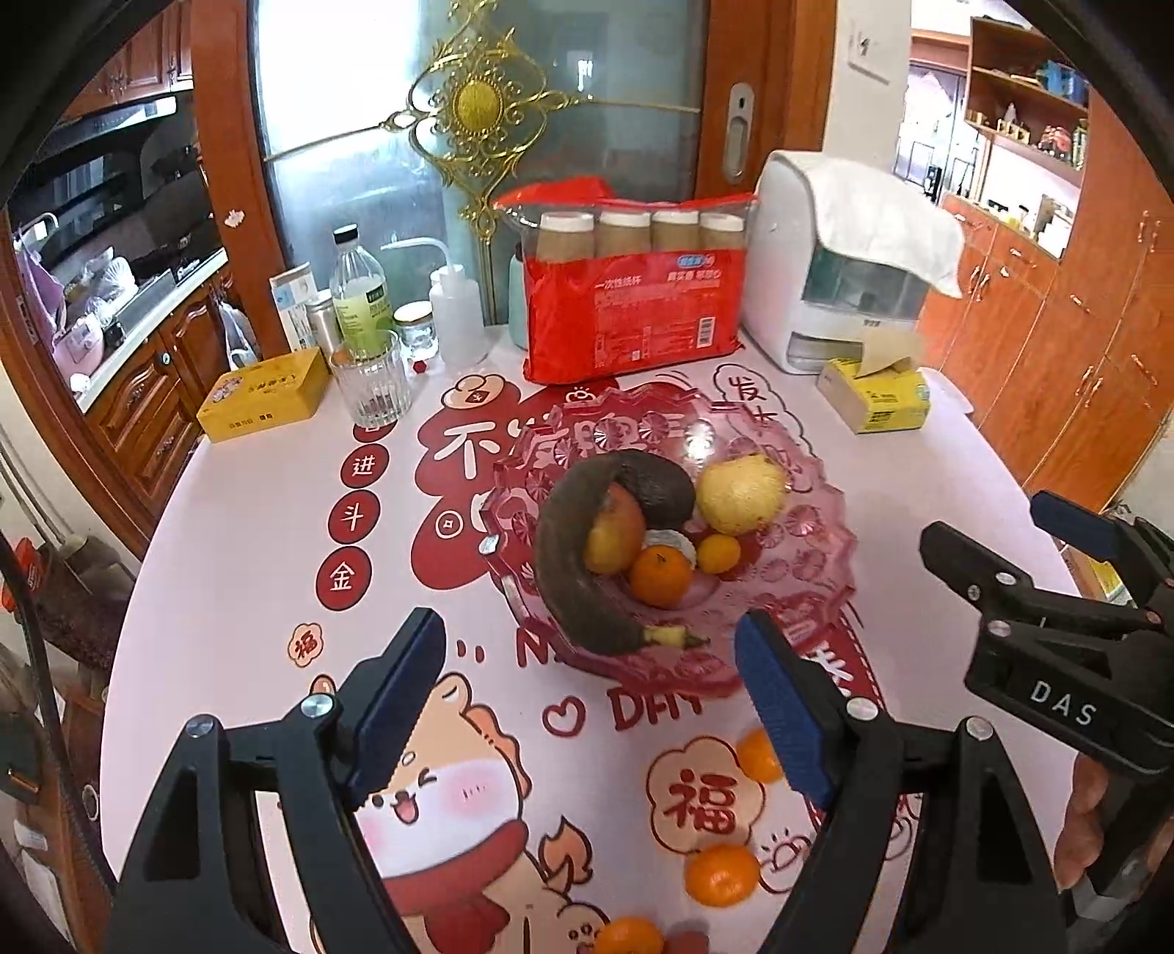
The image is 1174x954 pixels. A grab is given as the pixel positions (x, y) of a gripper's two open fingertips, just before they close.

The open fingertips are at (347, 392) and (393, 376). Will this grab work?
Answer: No

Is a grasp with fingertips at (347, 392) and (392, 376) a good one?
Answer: No

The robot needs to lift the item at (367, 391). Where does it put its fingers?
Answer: [[332, 385], [406, 364]]

